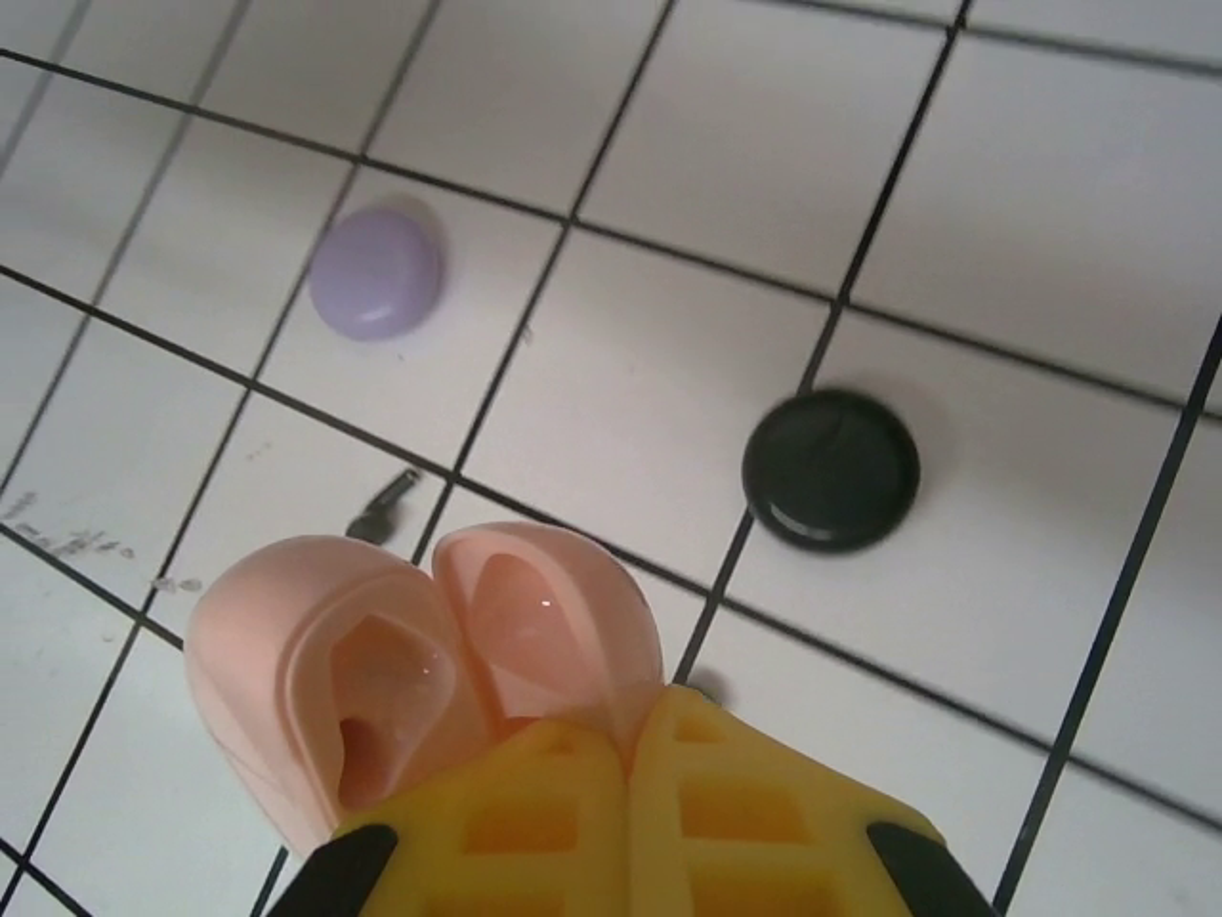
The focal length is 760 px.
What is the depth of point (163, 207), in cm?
32.9
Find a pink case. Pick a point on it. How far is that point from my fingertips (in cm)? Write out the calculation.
Where the fingertips would meet: pixel (627, 744), depth ≈ 9.3 cm
Pink case: pixel (350, 677), depth ≈ 7.7 cm
Forward = object depth - fingertip depth = 7.7 - 9.3 = -1.6 cm
Right of the fingertips ≈ -2.9 cm
Down from the fingertips ≈ -1.3 cm
Distance = sqrt(forward^2 + right^2 + down^2) = sqrt((-1.6)^2 + (-2.9)^2 + (-1.3)^2) = 3.6 cm
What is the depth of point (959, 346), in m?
0.225
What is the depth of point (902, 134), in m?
0.242
